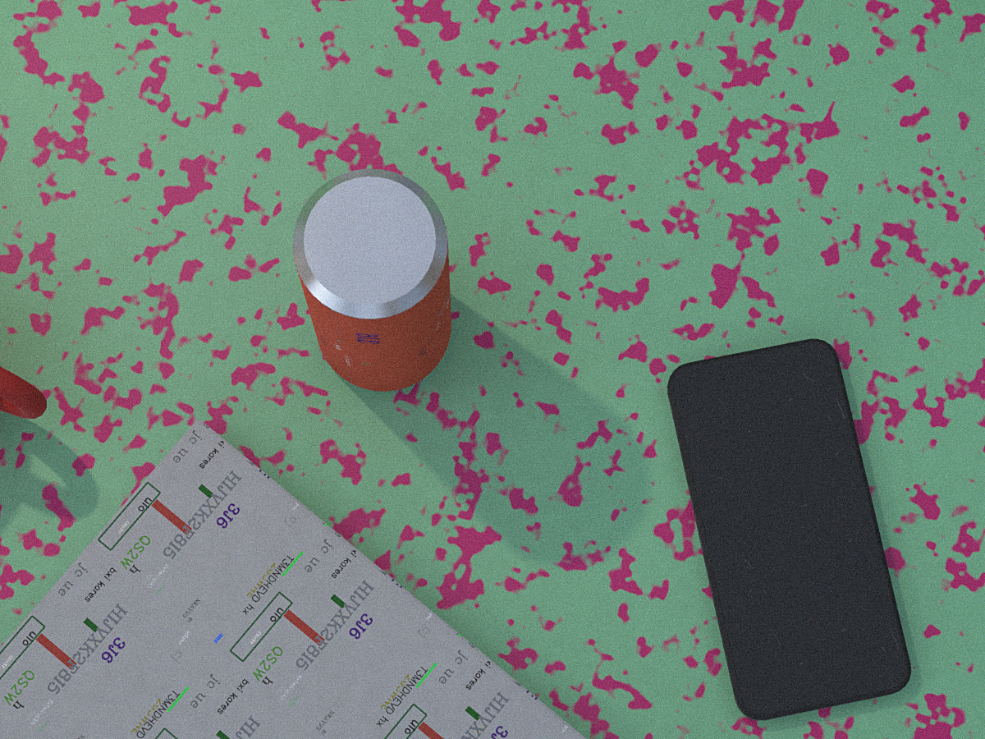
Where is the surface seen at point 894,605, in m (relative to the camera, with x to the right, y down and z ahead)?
(0.154, 0.090, 0.920)

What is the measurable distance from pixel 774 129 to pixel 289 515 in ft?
0.818

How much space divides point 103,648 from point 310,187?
0.200 meters

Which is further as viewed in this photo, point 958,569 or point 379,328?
point 958,569

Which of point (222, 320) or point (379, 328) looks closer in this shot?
point (379, 328)

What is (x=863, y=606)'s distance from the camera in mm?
920

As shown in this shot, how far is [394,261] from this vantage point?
817 mm

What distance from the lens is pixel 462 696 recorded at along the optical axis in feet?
2.954

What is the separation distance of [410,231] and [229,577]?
0.170m

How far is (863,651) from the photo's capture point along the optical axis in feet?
3.006

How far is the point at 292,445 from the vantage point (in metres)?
0.939

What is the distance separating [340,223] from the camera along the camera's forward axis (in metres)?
0.819

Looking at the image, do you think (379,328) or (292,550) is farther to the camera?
(292,550)

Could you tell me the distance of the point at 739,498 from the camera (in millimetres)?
928

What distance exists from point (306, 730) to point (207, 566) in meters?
0.073

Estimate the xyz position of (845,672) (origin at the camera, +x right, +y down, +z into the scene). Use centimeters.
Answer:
(13.4, 11.5, 91.5)

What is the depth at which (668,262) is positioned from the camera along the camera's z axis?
95.6 cm

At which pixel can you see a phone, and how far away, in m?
(788, 530), 0.926 m
